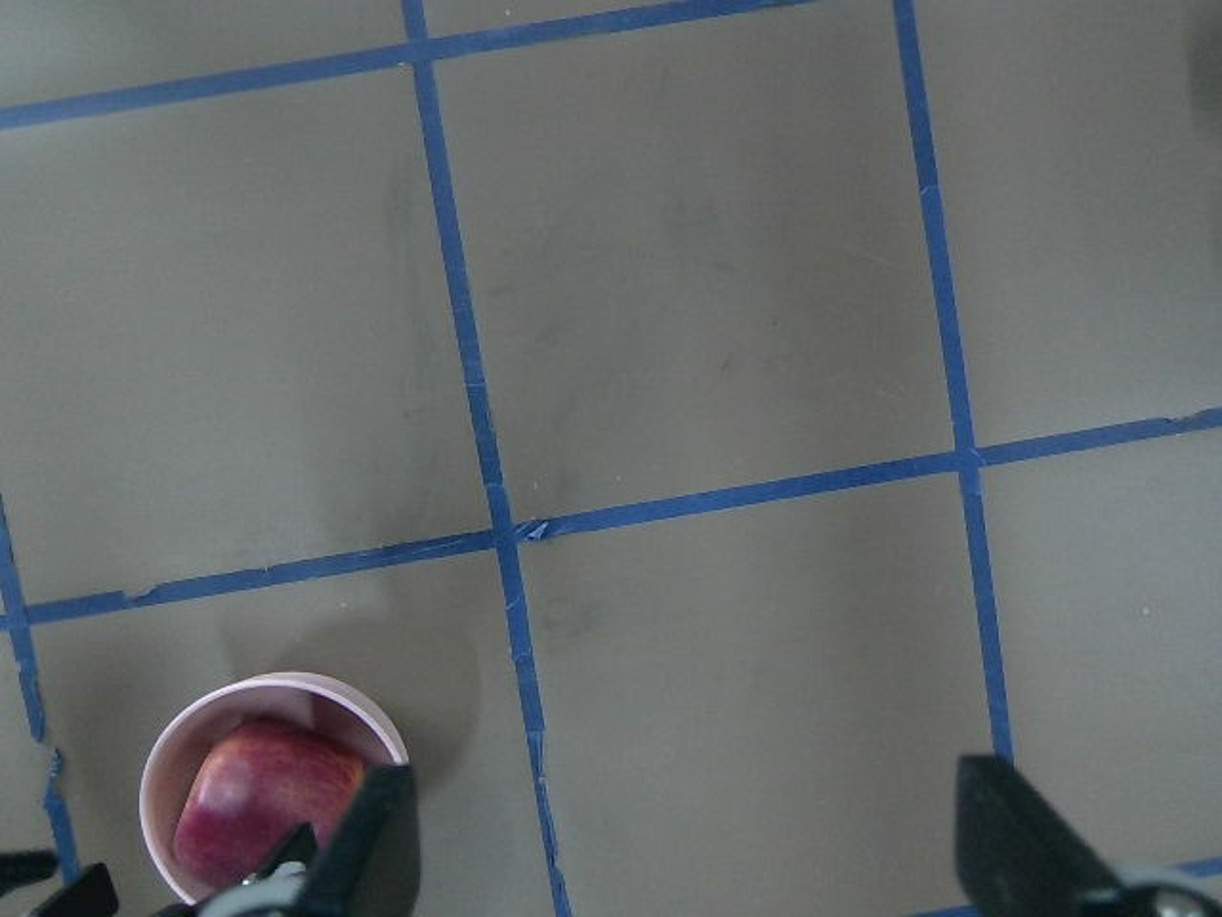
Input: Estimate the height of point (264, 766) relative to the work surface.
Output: ~2.3 inches
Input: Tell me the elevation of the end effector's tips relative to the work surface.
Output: ~11.2 inches
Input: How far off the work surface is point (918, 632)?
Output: ~0.0 inches
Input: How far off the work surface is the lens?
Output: ~17.3 inches
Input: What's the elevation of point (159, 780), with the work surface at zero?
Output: ~1.7 inches
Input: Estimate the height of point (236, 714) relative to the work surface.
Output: ~0.9 inches
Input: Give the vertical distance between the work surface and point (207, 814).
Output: ~2.5 inches
